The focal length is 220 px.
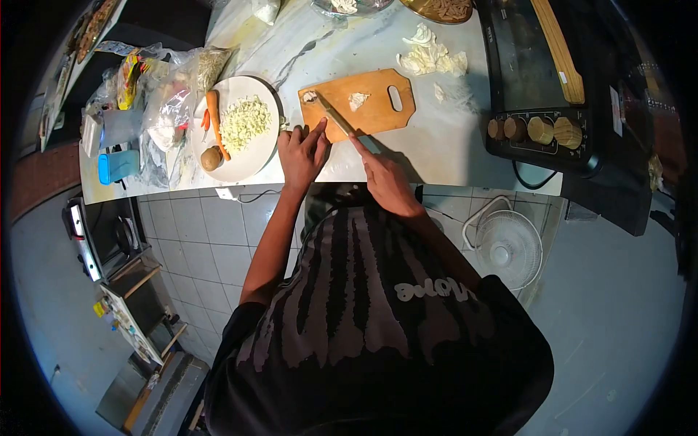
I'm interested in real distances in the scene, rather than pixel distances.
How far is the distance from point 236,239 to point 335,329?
1.648 metres

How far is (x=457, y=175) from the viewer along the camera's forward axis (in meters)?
0.472

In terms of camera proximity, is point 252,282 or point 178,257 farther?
point 178,257

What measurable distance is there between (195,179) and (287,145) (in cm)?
31.6

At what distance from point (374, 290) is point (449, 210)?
4.472 feet

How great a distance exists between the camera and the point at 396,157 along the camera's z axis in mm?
457

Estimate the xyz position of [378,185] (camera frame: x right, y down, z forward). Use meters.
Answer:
(0.046, -0.069, 0.387)

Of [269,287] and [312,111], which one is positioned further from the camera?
[312,111]

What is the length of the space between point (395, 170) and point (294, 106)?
0.859 ft

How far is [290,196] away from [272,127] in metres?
0.163

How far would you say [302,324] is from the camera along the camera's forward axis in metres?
0.211

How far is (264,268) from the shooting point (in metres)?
0.404

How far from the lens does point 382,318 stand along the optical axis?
20.5 centimetres

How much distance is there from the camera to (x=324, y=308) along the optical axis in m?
0.231

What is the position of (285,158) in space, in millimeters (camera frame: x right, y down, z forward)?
(-132, -133, 420)

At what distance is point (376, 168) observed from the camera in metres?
0.388

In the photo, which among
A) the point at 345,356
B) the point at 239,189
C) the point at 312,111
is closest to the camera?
the point at 345,356

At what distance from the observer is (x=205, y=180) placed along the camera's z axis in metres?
0.491

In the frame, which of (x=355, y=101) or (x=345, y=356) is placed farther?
(x=355, y=101)

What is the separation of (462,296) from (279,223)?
0.350m

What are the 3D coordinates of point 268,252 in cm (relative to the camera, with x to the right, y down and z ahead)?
(-16.4, 5.4, 41.7)

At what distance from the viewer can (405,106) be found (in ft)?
1.335

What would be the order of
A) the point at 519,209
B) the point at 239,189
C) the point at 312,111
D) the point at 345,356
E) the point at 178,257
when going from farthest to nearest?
1. the point at 178,257
2. the point at 519,209
3. the point at 239,189
4. the point at 312,111
5. the point at 345,356
